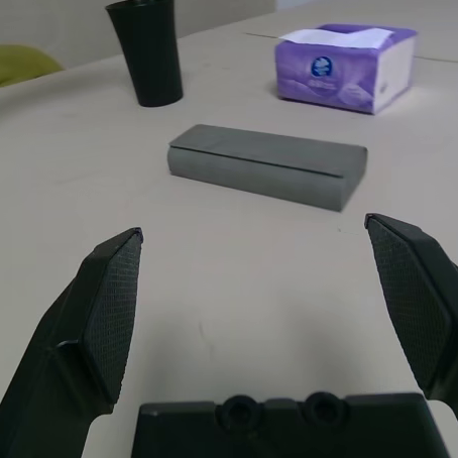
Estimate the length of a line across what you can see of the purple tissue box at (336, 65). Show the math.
Actual size ≈ 15.1 cm
Opposite edges: (275, 60), (411, 73)
Size in pixels = √((411 - 275)² + (73 - 60)²) = 137 px
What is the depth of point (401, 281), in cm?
10.4
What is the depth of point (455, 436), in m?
0.150
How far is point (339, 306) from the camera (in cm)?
21.3
